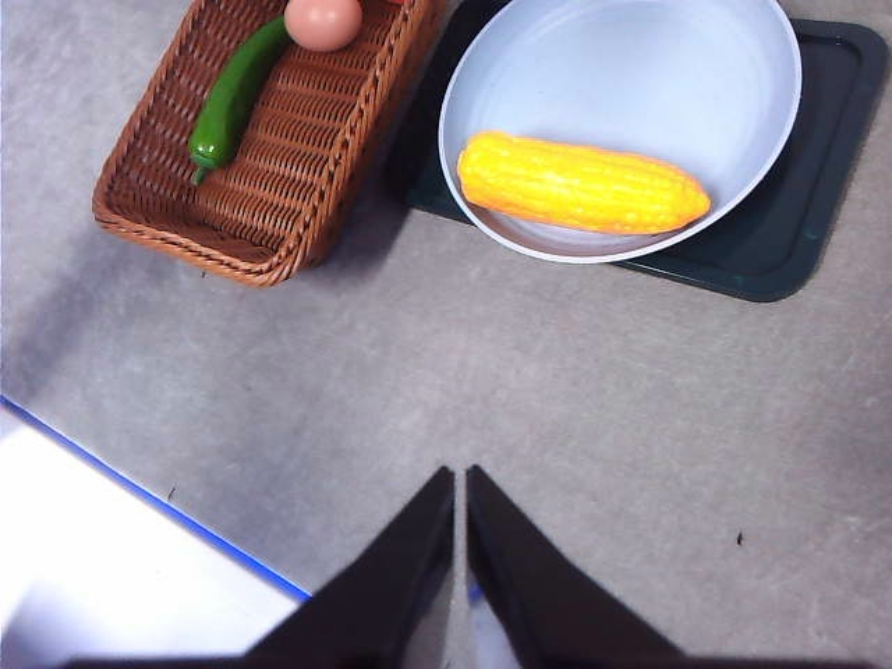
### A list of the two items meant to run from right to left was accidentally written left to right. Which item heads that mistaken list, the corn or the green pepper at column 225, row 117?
the green pepper

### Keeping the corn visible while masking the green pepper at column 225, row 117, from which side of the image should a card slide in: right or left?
left

